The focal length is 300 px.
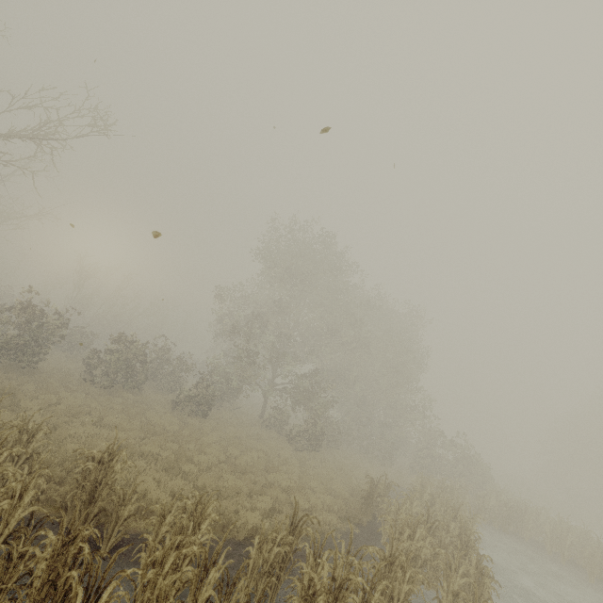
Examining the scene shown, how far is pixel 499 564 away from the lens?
12891 mm

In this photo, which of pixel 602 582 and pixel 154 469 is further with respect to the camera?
pixel 602 582

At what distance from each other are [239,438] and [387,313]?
20258mm

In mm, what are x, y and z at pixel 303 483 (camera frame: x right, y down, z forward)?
(103, 8003, 13234)

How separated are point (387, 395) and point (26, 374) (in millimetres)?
24191

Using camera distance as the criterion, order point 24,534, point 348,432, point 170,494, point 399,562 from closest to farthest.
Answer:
point 24,534 < point 399,562 < point 170,494 < point 348,432

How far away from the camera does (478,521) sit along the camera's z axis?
13508 mm

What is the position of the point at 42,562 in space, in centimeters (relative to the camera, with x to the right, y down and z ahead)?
(-363, 367, 423)

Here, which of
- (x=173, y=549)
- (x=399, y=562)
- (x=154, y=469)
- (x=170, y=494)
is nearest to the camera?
(x=173, y=549)

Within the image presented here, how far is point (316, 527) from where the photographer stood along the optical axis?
31.8ft

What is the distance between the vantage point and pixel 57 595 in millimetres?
4191

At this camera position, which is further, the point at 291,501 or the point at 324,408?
the point at 324,408

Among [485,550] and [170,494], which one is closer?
[170,494]

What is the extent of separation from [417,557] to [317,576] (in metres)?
4.52

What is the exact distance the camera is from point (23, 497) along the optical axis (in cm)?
476

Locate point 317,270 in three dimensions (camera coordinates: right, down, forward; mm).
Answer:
(1308, -2577, 25375)

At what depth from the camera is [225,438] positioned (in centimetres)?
1588

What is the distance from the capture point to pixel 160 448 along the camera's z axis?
1136 cm

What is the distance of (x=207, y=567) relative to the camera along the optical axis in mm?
4500

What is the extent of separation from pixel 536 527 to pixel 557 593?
932 cm

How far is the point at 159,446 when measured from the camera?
11734mm
